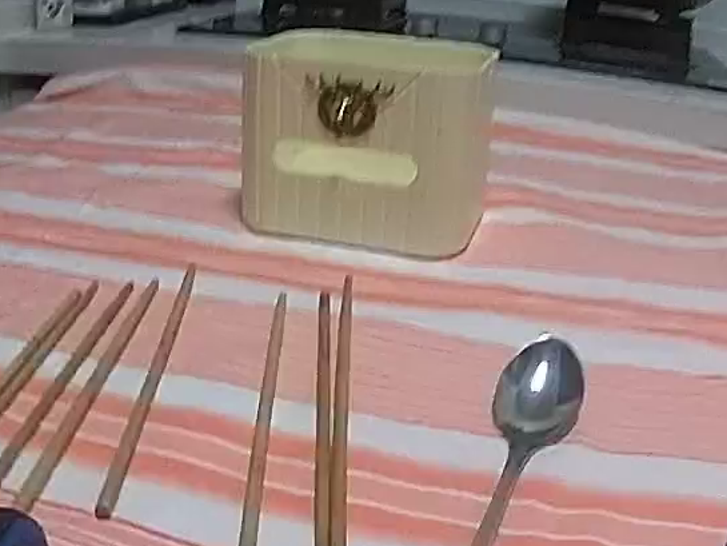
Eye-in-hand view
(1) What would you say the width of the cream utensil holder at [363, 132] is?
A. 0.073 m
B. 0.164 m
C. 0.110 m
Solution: B.
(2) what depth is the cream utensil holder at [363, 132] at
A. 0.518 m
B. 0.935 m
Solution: A.
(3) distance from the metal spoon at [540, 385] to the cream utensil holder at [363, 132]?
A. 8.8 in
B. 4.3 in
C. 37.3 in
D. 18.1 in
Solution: A.
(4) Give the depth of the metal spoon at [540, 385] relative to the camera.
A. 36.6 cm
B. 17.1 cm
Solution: A.
